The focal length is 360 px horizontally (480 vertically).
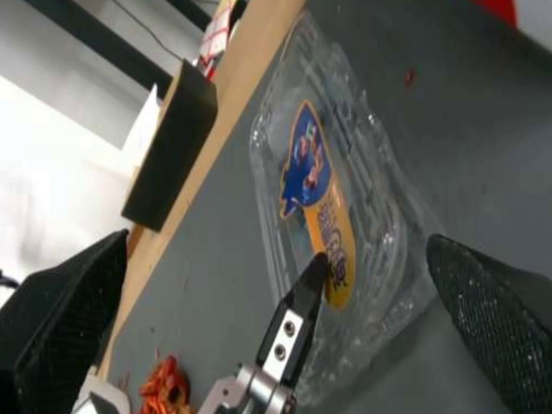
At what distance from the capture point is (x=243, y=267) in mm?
356

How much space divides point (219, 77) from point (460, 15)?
0.491 meters

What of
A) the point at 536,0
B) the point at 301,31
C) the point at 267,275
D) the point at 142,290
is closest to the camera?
the point at 536,0

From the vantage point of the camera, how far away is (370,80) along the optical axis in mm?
288

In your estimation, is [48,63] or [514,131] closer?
[514,131]

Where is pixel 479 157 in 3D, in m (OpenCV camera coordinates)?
(0.105, -0.019, 0.193)

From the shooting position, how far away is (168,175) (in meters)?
0.618

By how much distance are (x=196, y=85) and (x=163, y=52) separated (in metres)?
0.534

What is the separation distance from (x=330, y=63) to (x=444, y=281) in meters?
0.241

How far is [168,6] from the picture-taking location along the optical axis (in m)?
1.192

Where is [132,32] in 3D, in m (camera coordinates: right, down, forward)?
(-0.409, -0.372, 0.993)

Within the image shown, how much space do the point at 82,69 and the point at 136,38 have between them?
0.780 ft

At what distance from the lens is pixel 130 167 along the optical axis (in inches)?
29.68

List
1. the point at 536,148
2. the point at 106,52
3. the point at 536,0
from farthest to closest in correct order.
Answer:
the point at 106,52
the point at 536,148
the point at 536,0

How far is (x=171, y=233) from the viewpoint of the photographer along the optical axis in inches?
23.48

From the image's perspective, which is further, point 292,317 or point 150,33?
point 150,33

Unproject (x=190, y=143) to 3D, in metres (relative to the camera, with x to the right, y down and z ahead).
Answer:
(-0.147, -0.081, 0.601)

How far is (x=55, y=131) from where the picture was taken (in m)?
0.699

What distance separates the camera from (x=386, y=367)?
0.643ft

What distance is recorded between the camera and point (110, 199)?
75.8 cm

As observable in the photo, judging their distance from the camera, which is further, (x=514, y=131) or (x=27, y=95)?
(x=27, y=95)

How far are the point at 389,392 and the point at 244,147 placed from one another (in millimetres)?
306
